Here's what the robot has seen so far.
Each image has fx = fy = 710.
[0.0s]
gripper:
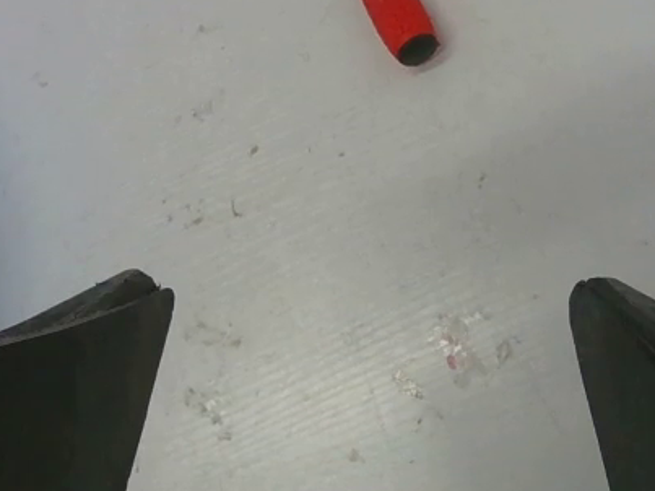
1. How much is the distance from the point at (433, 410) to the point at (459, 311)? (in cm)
4.0
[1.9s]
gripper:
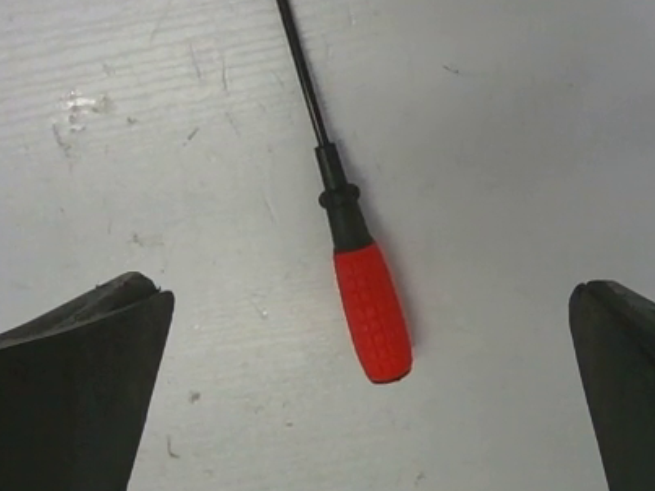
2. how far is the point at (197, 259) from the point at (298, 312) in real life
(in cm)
4.8
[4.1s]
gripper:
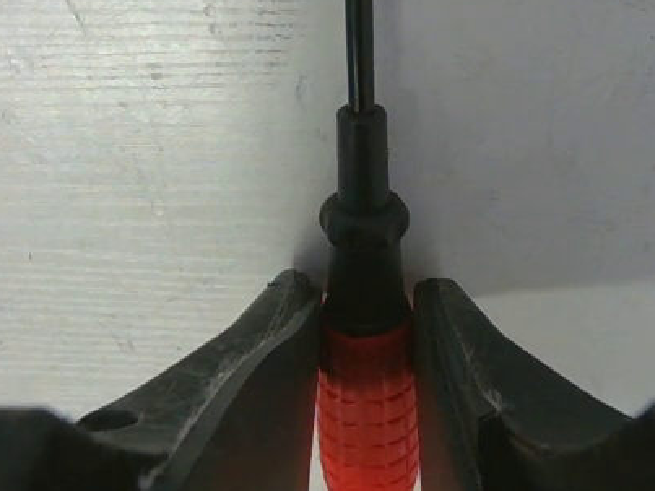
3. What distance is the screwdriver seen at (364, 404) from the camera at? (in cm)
13.9
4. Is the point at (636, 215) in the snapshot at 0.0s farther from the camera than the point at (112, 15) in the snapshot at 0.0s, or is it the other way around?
point at (112, 15) in the snapshot at 0.0s
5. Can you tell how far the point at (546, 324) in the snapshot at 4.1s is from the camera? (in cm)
15.6
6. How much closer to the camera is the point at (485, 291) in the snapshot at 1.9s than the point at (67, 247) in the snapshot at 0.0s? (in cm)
5.3
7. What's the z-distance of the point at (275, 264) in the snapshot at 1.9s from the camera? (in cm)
29.7
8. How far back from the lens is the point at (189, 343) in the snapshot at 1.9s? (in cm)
31.0
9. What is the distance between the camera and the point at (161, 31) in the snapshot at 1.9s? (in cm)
27.2
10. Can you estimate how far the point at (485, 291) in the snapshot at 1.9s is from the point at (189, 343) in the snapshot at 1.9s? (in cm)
12.8
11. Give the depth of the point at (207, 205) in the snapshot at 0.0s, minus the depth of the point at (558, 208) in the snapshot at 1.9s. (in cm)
4.5
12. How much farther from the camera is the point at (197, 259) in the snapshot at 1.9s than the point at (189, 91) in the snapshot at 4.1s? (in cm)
17.2
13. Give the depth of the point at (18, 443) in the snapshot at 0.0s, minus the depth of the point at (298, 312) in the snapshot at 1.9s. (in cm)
-20.8
